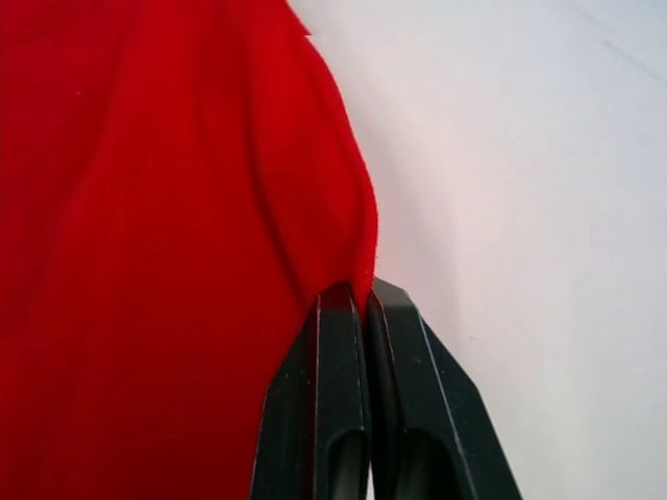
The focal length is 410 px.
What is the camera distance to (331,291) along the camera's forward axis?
0.259 feet

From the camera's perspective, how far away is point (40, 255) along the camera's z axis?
129 millimetres

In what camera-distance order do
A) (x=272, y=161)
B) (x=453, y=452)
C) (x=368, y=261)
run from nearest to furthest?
1. (x=453, y=452)
2. (x=368, y=261)
3. (x=272, y=161)

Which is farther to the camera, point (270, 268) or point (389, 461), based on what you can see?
point (270, 268)

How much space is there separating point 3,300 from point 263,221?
0.083 m

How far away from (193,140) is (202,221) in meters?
0.033

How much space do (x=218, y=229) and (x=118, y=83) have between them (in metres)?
0.077

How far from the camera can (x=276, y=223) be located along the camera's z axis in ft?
0.406

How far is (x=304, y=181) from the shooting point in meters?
0.124

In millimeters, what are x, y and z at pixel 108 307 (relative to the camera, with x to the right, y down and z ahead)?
(-69, 19, 124)

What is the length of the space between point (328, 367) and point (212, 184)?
9.3 centimetres

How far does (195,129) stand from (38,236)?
0.062 m

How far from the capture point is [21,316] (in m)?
0.122

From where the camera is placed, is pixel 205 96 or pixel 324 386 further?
pixel 205 96

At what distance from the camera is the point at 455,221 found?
162mm

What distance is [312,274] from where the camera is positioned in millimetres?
113

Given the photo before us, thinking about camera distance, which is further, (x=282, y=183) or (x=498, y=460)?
(x=282, y=183)

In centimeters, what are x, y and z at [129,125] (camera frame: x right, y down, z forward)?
(-7.4, -4.4, 14.7)

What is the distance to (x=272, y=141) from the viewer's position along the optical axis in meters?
0.134

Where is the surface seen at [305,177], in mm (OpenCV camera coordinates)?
(-9, -21, 125)

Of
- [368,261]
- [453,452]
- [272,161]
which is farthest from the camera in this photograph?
[272,161]

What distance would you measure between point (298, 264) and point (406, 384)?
0.063 metres

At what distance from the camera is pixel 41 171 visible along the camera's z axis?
139mm
